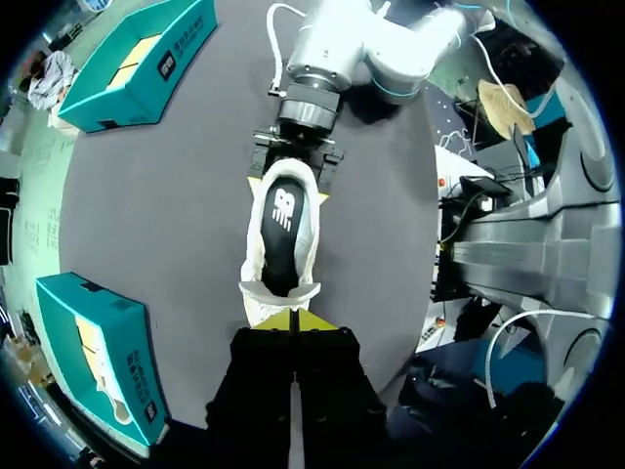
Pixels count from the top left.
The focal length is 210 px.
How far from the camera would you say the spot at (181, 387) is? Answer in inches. I'd say 12.0 inches.
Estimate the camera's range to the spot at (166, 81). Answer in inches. 10.3 inches.
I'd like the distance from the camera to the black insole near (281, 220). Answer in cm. Approximately 30.4 centimetres.
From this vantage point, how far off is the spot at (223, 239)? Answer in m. Its depth is about 0.330 metres.
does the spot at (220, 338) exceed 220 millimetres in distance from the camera yes
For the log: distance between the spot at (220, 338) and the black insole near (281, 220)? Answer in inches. Approximately 9.7 inches.
